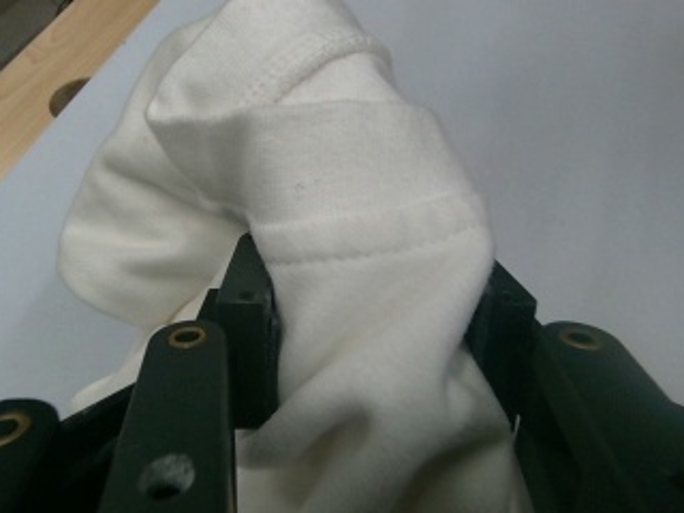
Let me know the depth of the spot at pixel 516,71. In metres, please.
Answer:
About 0.338 metres from the camera.
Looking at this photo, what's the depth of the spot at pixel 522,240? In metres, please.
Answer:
About 0.272 metres from the camera.
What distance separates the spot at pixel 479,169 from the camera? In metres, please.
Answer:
It's about 0.296 metres away.
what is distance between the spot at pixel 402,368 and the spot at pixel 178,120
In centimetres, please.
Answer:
Looks like 5.9 centimetres.
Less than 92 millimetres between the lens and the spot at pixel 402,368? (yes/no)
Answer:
yes
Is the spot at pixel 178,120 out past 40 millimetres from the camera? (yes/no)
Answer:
yes
